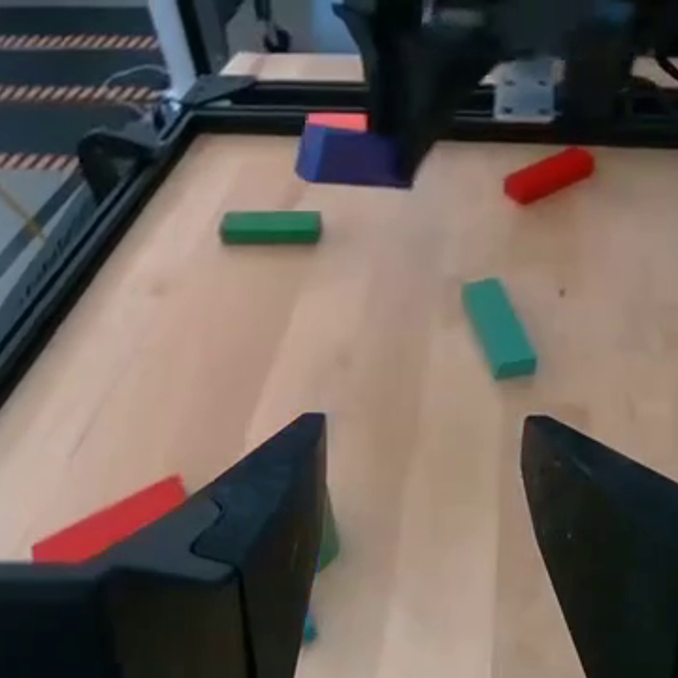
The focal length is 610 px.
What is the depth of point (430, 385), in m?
0.36
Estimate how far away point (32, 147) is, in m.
2.39
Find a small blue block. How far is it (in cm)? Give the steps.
Location: (347, 157)
Opposite edges: (353, 183), (357, 132)
Size in the image = sqrt((357 - 353)**2 + (183 - 132)**2) = 51 px
Physical size ~ 2.5 cm
Distance from the camera = focal length * physical size / size in the image = 610 * 2.5 / 51 = 29.9 cm
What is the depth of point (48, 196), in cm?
215.3
